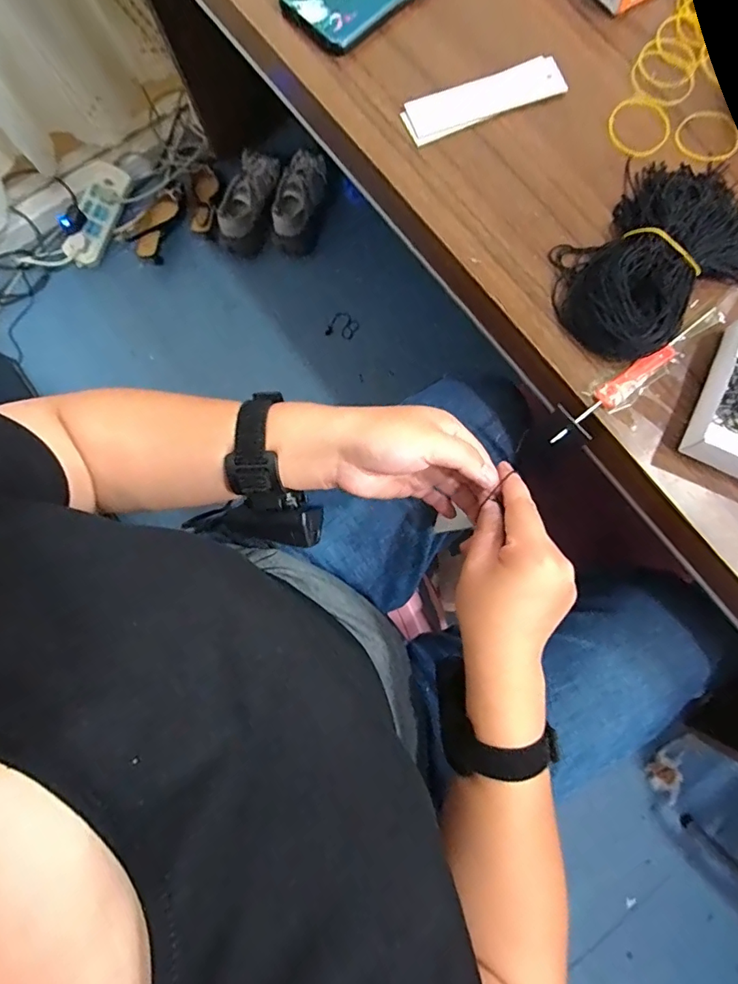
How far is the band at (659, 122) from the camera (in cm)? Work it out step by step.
Edges: (606, 128), (671, 128)
True size parallel to the image plane ≈ 5.1 cm
Apparent size = 671 - 606 = 65 px
Focal length ≈ 490 px
Depth = focal length · true size / apparent size = 490 · 5.1 / 65 = 38.4 cm
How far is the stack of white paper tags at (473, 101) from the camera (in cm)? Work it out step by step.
Edges: (405, 127), (560, 69)
True size parallel to the image plane ≈ 12.9 cm
Apparent size = √((560 - 405)² + (127 - 69)²) = 165 px
Depth = focal length · true size / apparent size = 490 · 12.9 / 165 = 38.3 cm
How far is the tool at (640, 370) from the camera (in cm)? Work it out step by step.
Edges: (551, 445), (720, 305)
True size parallel to the image plane ≈ 15.3 cm
Apparent size = √((720 - 551)² + (445 - 305)²) = 219 px
Depth = focal length · true size / apparent size = 490 · 15.3 / 219 = 34.2 cm
